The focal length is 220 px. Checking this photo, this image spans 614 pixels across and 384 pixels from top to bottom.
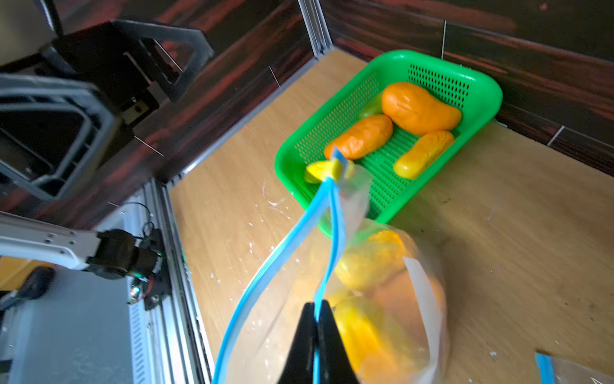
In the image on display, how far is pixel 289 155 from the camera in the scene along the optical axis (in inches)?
18.23

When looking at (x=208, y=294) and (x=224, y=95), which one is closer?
(x=208, y=294)

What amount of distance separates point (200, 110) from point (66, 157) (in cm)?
66.6

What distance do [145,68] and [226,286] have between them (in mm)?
414

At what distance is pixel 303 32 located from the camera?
2.398ft

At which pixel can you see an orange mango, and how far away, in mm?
(419, 108), 409 mm

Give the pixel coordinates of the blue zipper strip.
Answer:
[339, 226]

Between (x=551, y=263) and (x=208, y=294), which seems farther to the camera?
(x=208, y=294)

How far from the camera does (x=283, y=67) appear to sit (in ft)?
2.511

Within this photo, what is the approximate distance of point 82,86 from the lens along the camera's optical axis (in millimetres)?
104

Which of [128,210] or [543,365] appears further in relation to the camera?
[128,210]

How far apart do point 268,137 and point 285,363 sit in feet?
2.054

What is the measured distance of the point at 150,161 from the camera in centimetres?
71.4

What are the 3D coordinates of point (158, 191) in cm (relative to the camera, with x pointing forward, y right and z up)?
(72.5, -51.5, -0.3)

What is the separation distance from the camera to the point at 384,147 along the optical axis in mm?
479

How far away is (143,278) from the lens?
20.78 inches

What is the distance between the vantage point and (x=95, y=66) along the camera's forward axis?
15.3 cm

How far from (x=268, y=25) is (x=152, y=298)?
30.41 inches

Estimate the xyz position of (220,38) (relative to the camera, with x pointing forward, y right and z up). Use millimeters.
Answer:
(621, -261, 409)
